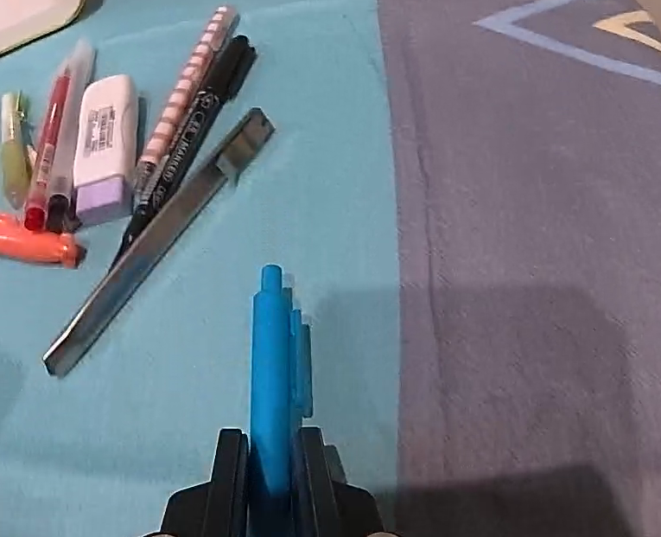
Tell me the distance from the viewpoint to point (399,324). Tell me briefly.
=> Maybe 15.4 cm.
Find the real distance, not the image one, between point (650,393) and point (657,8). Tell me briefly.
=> ~63.6 cm
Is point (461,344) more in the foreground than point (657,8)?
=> Yes.
